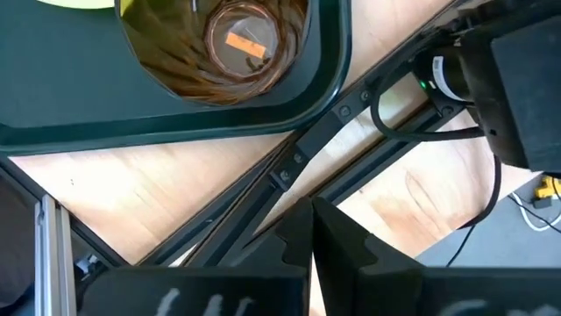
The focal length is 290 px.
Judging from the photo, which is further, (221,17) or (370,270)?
(221,17)

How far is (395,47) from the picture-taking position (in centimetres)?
23.1

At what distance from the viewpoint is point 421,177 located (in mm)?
265

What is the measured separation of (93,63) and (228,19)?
0.12 metres

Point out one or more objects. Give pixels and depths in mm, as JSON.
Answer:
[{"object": "cup", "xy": [250, 39], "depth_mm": 231}]

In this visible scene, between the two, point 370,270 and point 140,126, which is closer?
point 370,270

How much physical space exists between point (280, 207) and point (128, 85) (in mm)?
172

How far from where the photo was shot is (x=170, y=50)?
23.0 cm

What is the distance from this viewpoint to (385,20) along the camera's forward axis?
0.23 metres

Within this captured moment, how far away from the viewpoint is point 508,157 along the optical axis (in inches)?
5.00

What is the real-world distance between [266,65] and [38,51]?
7.59 inches

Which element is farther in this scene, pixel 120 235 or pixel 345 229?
pixel 120 235

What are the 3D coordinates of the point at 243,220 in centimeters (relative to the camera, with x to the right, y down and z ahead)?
(-2.5, 3.9, 18.1)

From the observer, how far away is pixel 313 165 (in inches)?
10.26

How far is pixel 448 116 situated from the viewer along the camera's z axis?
21.2cm

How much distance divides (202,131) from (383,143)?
153mm

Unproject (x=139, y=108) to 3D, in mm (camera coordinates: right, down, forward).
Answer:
(-124, -44, 246)

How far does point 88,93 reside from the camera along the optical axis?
0.24 m
